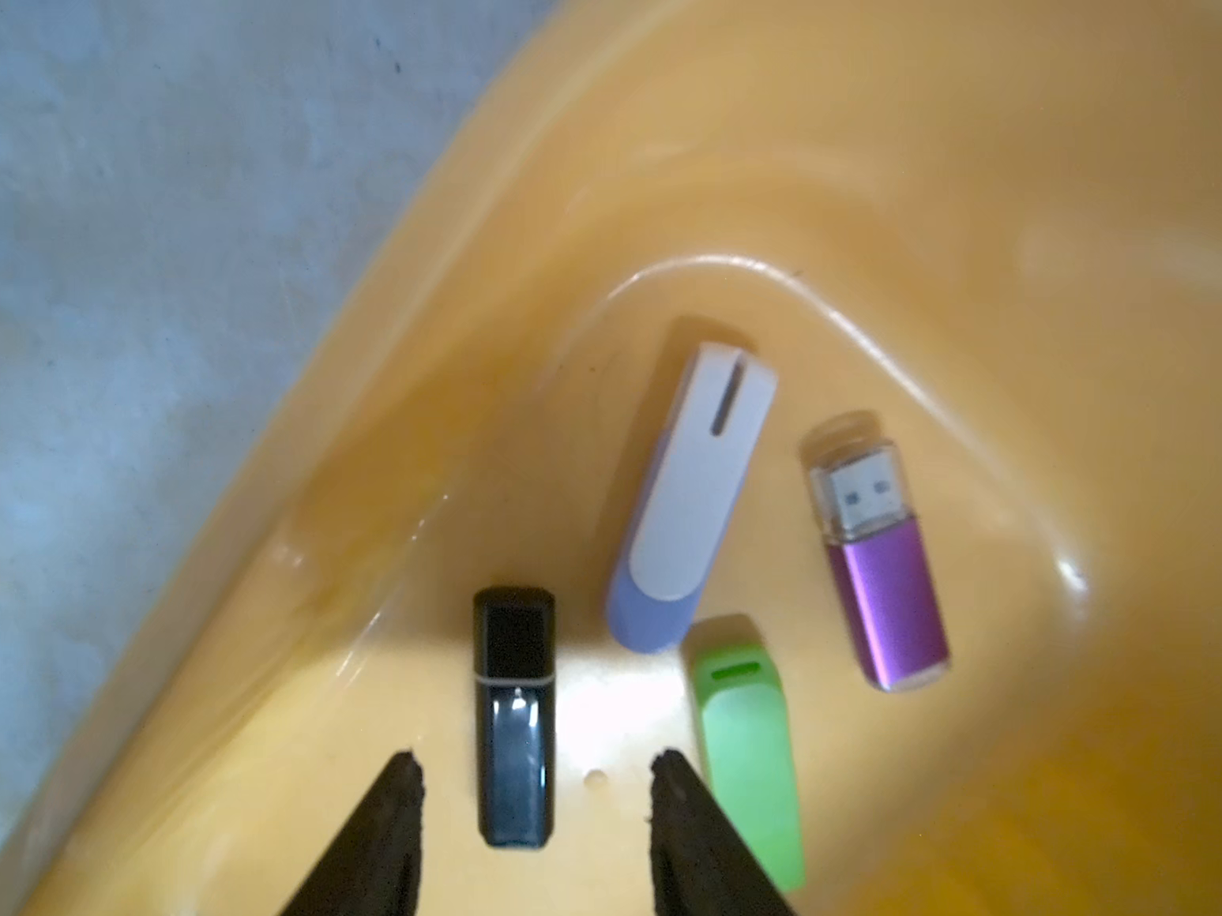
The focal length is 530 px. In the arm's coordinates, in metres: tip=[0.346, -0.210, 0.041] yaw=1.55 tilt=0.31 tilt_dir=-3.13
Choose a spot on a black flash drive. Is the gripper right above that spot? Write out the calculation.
Black flash drive: pixel (514, 613)
Where the gripper would land: (550, 719)
Error right in the image ≈ -0.006 m
Error up in the image ≈ 0.021 m
Image right, in the arm's axes = (cos(yaw), sin(yaw)) = (cos(1.55), sin(1.55)) = (0.021, 1.000)
Image up, in the arm's axes = (-sin(yaw), cos(yaw)) = (-1.000, 0.021)
Move = error right × image right + error up × image up = -0.006 × (0.021, 1.000) + 0.021 × (-1.000, 0.021) = (-0.021, -0.006) m
Target = tip + move = (0.346, -0.210) + (-0.021, -0.006) = (0.325, -0.216) m
Length of the move = √((-0.021)² + (-0.006)²) = 0.022 m
Lined up (within 0.02 m)? 0.022 ≥ 0.02, so no
